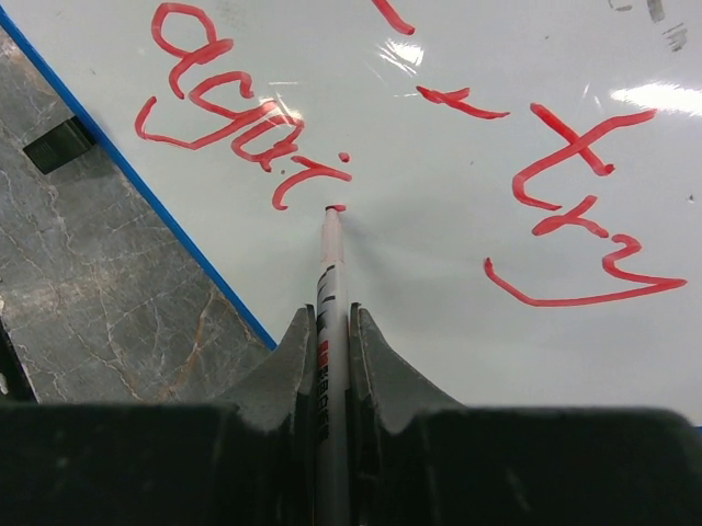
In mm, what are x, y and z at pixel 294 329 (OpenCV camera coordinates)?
(-14, 17, 121)

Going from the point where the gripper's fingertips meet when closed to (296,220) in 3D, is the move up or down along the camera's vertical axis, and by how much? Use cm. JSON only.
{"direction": "up", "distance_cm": 3.5}

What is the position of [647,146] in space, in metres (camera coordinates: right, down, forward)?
(0.089, -0.035, 0.143)

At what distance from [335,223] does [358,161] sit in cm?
2.4

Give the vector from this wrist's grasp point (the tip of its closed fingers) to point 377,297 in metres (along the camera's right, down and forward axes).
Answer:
(0.016, -0.002, 0.056)

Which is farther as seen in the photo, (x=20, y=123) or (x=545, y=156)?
(x=20, y=123)

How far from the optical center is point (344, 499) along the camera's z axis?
8.8 cm

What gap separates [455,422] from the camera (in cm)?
3.4

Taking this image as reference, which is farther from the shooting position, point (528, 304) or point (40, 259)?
point (40, 259)

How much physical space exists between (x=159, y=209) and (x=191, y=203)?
0.063 feet

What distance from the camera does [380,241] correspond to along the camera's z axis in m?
0.189

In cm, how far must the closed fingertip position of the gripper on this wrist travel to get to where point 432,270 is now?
5.7

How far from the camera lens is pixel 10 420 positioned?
3.3 centimetres

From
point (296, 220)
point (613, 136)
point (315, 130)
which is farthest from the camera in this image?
point (296, 220)

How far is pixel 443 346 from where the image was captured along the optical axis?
8.33 inches

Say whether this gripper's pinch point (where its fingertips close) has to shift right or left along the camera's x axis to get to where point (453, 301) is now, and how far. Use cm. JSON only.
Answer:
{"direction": "right", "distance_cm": 4.6}

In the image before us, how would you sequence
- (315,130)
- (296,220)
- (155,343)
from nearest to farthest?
(315,130) → (296,220) → (155,343)

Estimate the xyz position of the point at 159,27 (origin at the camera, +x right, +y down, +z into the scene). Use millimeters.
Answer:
(-67, -82, 163)

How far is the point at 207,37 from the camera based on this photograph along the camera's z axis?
0.161 meters

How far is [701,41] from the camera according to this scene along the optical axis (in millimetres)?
126

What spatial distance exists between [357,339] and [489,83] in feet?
0.292

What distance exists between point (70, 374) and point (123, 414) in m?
0.236

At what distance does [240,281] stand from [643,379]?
0.177 meters

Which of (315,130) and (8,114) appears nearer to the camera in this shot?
(315,130)

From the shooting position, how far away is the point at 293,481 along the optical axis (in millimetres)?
71

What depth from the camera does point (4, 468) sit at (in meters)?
0.031

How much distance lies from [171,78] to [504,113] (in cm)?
11.9
